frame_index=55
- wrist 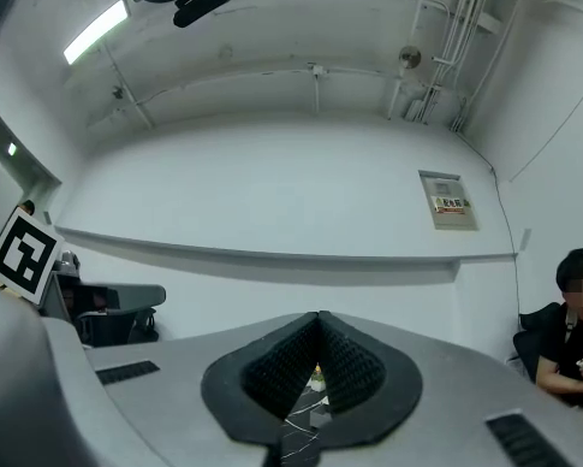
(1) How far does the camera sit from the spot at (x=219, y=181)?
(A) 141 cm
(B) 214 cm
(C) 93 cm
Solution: (A) 141 cm
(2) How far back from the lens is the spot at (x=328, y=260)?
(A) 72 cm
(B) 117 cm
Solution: (B) 117 cm
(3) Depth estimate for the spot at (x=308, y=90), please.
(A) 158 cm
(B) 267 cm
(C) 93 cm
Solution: (A) 158 cm
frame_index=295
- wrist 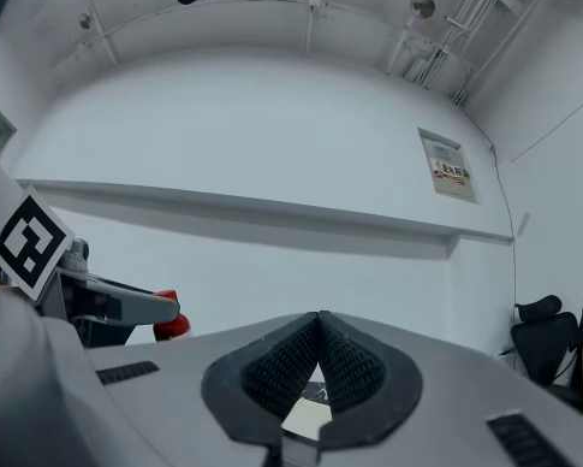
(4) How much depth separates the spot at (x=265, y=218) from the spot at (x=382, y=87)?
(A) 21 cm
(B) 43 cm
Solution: (A) 21 cm
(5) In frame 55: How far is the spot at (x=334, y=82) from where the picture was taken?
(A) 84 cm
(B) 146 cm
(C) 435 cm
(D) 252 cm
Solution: (B) 146 cm
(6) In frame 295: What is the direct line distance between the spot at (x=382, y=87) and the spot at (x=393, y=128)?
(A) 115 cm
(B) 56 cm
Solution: (B) 56 cm
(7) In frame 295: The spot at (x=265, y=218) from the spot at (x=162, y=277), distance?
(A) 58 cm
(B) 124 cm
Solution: (A) 58 cm
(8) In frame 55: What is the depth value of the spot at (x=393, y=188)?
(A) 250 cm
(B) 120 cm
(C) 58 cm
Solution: (B) 120 cm
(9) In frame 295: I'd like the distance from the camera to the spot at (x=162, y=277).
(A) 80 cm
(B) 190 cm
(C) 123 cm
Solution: (A) 80 cm
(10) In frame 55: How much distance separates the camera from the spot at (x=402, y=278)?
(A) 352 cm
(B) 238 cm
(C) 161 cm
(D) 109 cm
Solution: (D) 109 cm
